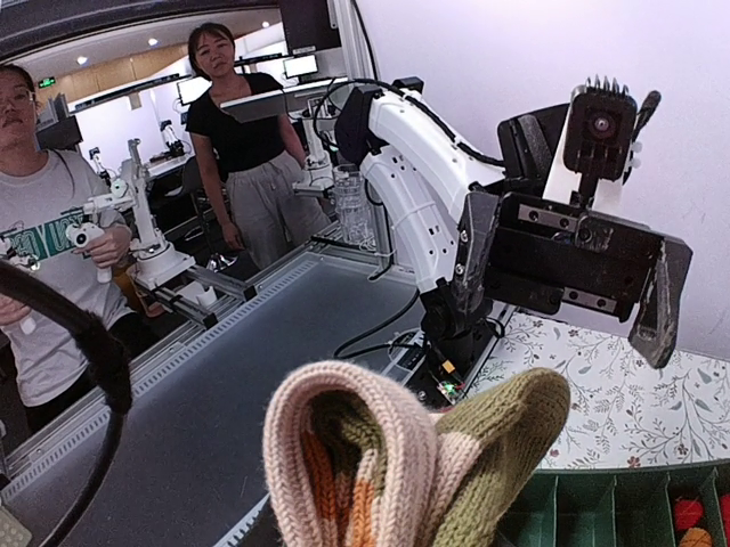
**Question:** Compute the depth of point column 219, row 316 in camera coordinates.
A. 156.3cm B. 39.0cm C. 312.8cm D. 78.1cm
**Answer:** D

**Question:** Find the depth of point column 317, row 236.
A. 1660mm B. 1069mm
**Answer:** B

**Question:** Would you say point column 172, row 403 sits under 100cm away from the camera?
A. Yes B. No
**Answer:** A

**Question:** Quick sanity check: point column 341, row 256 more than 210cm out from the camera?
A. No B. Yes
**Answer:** A

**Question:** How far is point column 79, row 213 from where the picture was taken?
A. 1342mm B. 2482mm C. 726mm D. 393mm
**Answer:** C

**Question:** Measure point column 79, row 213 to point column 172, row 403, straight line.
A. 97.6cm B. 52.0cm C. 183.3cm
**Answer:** B

